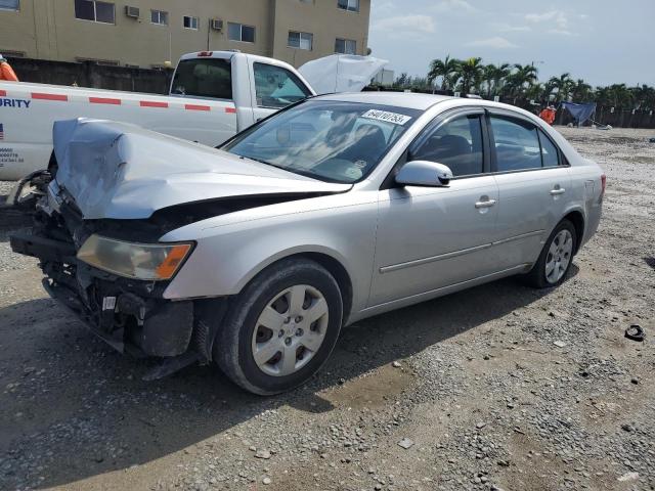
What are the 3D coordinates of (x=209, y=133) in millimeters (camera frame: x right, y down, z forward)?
(-1502, -1424, 7008)

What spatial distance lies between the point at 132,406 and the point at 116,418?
12 centimetres

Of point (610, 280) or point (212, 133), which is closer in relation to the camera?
point (610, 280)

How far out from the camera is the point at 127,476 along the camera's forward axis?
2.48m

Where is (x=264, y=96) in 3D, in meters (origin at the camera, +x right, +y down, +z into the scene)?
(-0.86, -2.02, 7.50)

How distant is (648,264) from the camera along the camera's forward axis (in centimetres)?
639

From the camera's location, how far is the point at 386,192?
3443 mm

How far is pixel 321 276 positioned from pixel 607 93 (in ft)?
201

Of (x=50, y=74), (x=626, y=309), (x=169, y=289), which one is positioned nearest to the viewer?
(x=169, y=289)

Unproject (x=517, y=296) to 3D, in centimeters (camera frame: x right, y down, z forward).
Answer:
(175, 47, 510)

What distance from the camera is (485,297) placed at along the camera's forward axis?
503 centimetres

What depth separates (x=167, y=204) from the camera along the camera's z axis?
260 cm

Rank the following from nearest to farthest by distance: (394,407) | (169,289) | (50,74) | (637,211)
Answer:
(169,289), (394,407), (637,211), (50,74)

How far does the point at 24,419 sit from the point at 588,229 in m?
5.05

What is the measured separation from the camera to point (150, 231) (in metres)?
2.72

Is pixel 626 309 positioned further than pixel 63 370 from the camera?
Yes

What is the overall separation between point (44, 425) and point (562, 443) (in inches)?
106

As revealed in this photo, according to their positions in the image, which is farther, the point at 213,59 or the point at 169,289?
the point at 213,59

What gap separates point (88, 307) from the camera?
293cm

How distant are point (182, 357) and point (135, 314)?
36cm

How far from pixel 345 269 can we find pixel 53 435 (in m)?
1.74

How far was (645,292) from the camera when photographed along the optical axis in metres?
5.47

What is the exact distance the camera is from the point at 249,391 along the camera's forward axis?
9.95 ft
